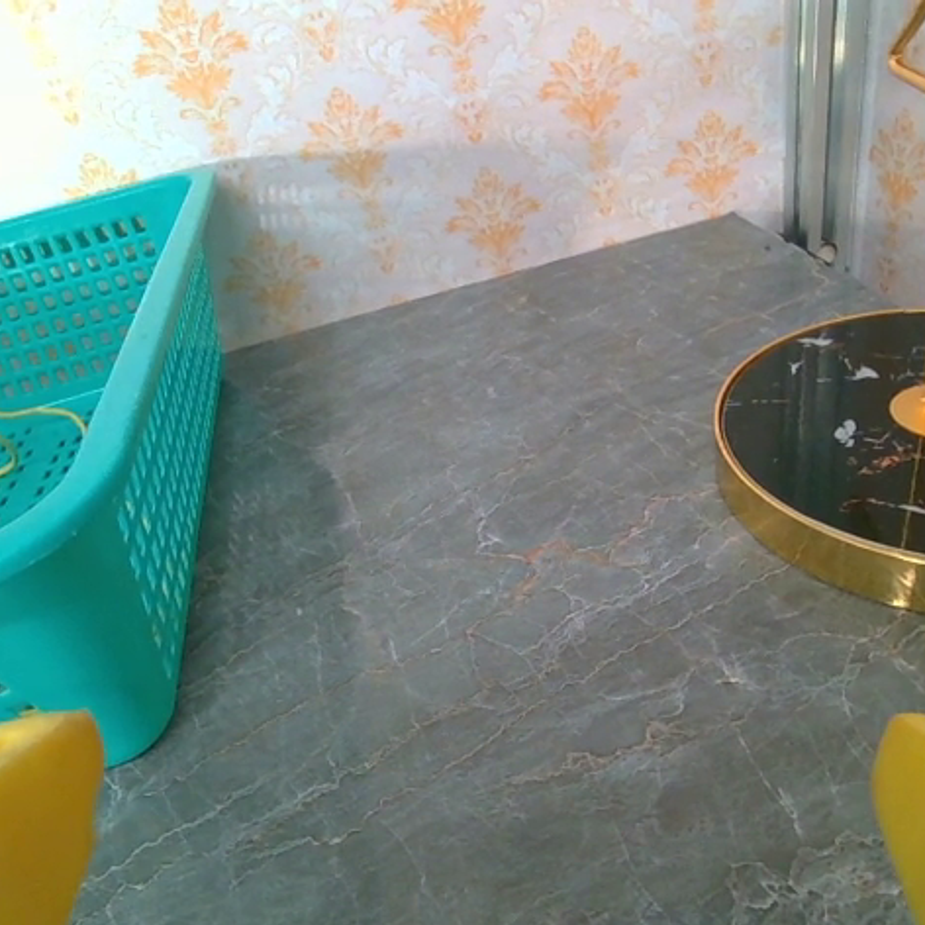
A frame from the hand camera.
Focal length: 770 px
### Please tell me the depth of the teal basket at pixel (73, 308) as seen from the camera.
0.435 m

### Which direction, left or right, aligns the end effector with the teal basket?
left

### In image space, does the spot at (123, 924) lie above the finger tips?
no

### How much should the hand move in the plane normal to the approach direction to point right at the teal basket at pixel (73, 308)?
left by 0.237 m; down by 0.038 m

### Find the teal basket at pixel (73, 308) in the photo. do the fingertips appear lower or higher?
lower

